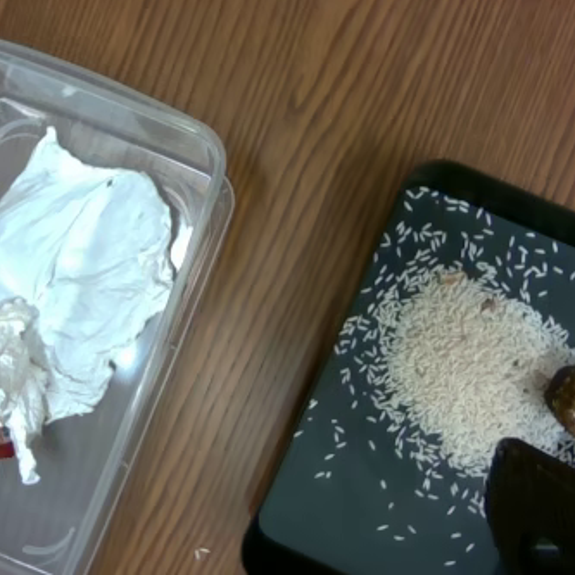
Only counting the approach direction, the black tray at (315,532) is forward of the fingertip plane by 7.3 in.
Horizontally, the black tray is offset from the gripper to the right.
In the gripper's frame, the black tray sits relative to its pointing line, up or down, at 9.5 in down.
